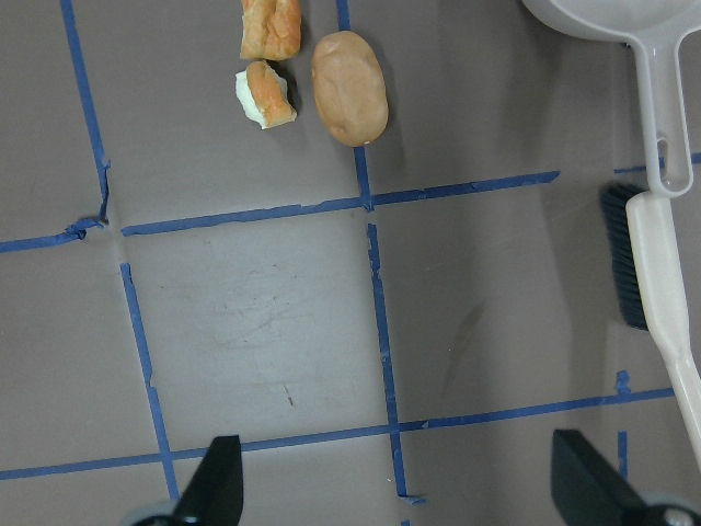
> On a slide of this picture viewed from its reverse side, which way from the handle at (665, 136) is the potato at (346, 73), right or left?
right
> Swinging the camera right or left would put the handle closer to the centre of view. Which is it?
right
